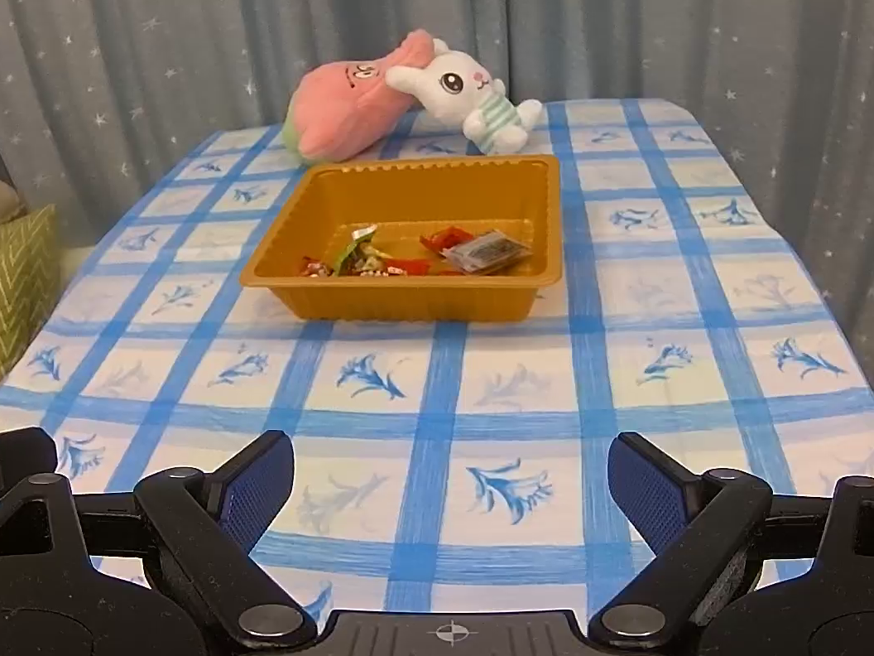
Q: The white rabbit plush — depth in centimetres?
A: 72.5 centimetres.
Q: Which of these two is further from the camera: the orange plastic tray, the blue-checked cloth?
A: That's the orange plastic tray.
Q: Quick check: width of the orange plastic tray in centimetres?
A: Probably around 27.2 centimetres.
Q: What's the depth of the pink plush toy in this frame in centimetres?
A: It's 76.3 centimetres away.
